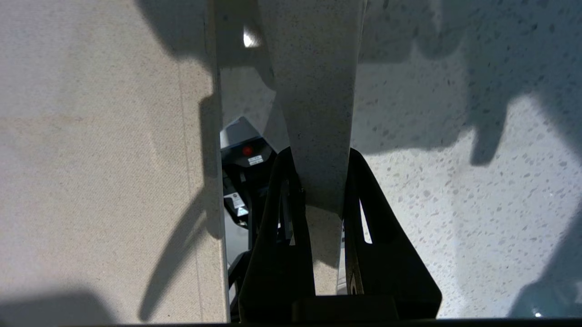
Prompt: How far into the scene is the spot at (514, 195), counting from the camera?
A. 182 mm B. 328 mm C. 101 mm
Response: A

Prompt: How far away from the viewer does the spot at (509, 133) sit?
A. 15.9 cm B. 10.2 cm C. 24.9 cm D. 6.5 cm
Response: A

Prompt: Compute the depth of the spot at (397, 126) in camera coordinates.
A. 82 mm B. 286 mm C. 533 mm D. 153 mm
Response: D

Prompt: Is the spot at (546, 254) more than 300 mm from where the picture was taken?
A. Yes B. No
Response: B

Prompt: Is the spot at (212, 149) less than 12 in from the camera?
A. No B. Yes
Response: B

